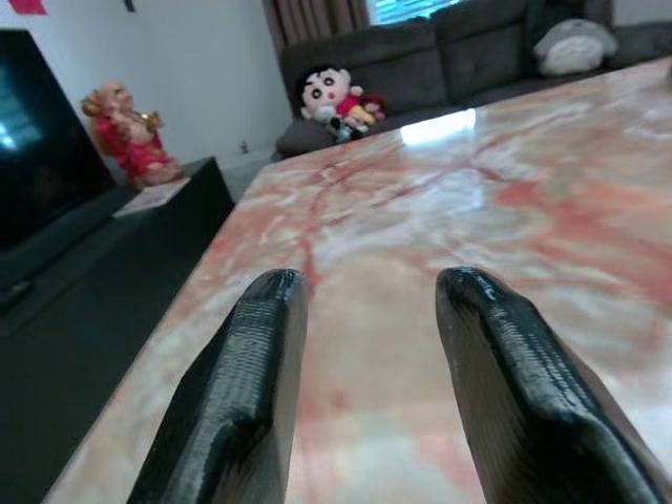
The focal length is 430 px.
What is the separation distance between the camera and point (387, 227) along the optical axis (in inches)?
14.49

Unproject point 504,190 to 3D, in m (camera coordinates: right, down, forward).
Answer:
(0.146, -0.053, 0.368)

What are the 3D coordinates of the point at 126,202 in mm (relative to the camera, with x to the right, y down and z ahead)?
(-551, -128, 1099)

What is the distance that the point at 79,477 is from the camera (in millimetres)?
214

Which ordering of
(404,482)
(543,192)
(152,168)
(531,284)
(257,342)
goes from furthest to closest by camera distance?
(152,168), (543,192), (531,284), (404,482), (257,342)

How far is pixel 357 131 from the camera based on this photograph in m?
1.344

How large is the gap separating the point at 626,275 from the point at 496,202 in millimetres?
134

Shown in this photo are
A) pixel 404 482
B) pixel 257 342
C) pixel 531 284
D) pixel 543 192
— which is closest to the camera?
pixel 257 342

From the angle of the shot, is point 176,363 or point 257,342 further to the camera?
point 176,363

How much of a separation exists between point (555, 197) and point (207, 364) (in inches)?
13.22

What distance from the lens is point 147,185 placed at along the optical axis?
120.2cm

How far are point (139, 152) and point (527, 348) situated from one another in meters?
1.299

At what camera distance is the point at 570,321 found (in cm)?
21.3

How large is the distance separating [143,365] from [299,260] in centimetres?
14.3

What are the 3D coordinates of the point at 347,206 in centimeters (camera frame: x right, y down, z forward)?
(1.0, -4.7, 44.3)

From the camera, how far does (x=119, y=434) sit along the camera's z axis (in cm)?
23.4

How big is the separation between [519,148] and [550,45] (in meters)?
1.053

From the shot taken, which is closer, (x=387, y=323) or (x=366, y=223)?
(x=387, y=323)

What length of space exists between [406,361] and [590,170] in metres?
0.259

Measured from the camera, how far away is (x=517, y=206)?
33.6cm

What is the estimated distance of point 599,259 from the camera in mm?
251

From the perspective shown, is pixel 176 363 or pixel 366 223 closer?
pixel 176 363

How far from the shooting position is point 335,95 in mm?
1396
